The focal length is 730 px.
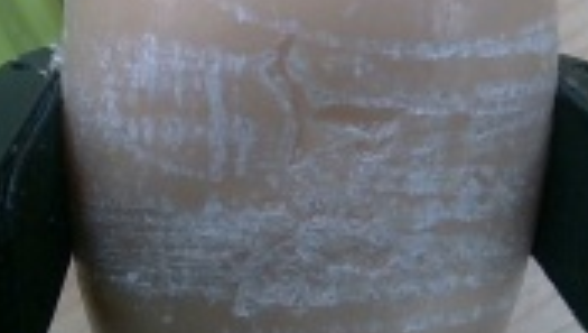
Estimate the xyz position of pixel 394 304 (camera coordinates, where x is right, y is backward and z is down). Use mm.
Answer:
(10, -76, 14)

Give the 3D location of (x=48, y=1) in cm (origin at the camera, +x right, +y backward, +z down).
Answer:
(-4.5, -12.7, -3.0)

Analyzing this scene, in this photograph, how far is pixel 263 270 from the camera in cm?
7.4

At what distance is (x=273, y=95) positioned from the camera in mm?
68

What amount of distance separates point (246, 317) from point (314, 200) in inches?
0.56

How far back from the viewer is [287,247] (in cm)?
7.3

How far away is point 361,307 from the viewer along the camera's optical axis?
0.076 metres

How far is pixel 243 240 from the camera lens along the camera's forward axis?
2.86 inches

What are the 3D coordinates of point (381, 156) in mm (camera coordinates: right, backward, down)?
(8, -71, -1)

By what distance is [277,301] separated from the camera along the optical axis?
0.075m

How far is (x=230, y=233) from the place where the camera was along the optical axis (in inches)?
2.84

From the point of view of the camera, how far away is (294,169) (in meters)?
0.070

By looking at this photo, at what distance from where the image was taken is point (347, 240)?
0.241 ft
